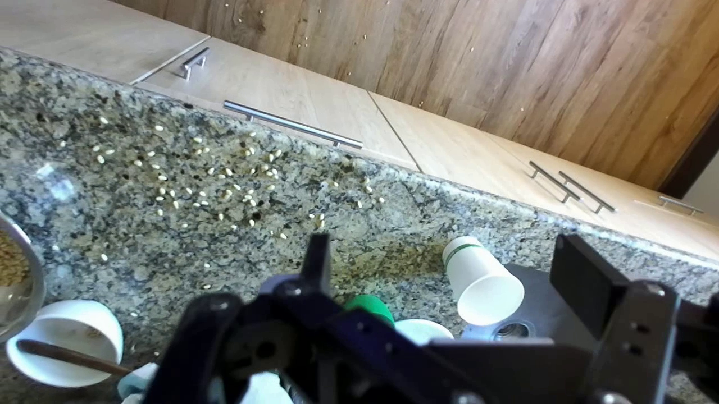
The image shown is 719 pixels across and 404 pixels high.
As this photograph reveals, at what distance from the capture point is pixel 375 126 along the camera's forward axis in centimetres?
87.6

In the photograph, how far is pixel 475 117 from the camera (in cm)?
151.1

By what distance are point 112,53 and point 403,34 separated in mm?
931

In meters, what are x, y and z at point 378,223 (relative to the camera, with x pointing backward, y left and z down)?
(-0.594, -0.022, 0.029)

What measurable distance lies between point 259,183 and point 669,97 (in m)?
1.733

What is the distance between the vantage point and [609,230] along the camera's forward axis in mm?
695

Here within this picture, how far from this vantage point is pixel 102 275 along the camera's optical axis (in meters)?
0.561

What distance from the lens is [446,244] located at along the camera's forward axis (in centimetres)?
63.1

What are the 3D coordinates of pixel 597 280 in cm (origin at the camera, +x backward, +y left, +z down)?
(-12.9, -7.4, 2.4)

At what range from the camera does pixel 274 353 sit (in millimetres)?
115

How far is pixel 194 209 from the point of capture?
1.766 feet

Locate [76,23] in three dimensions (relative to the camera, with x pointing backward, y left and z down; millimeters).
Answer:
(-712, 495, -311)

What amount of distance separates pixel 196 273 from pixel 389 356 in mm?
559

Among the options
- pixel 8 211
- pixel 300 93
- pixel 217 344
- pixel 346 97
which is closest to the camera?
pixel 217 344

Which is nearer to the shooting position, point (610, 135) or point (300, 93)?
point (300, 93)

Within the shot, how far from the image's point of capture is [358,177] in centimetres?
55.5

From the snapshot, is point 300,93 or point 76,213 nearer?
point 76,213

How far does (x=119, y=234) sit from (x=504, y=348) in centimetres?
56.5

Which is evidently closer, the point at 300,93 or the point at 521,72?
the point at 300,93

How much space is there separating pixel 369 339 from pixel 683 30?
1.912 m

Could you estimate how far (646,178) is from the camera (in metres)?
1.750

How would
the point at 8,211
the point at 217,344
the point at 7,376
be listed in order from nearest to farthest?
the point at 217,344
the point at 8,211
the point at 7,376

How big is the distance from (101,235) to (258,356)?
1.714 feet
